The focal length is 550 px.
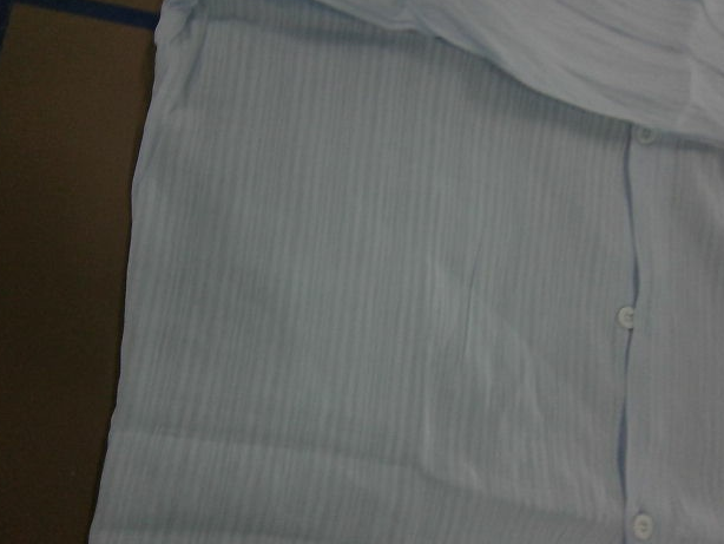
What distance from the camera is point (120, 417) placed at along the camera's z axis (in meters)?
0.247

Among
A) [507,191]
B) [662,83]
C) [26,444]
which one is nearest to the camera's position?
[26,444]

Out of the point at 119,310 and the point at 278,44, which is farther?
the point at 278,44

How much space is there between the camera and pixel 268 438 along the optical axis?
0.850 ft

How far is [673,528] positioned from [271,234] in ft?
0.858

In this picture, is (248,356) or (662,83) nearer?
(248,356)

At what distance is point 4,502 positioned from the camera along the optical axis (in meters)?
0.234

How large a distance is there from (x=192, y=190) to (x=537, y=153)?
7.37 inches

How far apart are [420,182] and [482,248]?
4.9 centimetres

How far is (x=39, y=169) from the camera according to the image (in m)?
0.256

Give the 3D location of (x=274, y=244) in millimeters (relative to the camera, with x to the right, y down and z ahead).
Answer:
(-44, -13, 272)

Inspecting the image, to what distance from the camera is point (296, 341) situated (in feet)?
0.879

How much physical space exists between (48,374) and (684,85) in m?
0.378

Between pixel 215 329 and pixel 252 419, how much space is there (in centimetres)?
4.6

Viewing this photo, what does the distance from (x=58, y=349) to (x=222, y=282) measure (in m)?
0.078

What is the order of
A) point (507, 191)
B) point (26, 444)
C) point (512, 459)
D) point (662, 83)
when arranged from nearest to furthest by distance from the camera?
point (26, 444) → point (512, 459) → point (507, 191) → point (662, 83)

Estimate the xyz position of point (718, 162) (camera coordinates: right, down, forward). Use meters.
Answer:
(0.213, -0.066, 0.327)

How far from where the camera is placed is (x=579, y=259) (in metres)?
0.304

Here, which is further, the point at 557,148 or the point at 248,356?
the point at 557,148

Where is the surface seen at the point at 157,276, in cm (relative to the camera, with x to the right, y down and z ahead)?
(-9.7, 0.2, 25.9)

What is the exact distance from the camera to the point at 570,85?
31.0cm

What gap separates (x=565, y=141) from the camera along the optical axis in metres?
0.312

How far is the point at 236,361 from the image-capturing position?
0.856ft
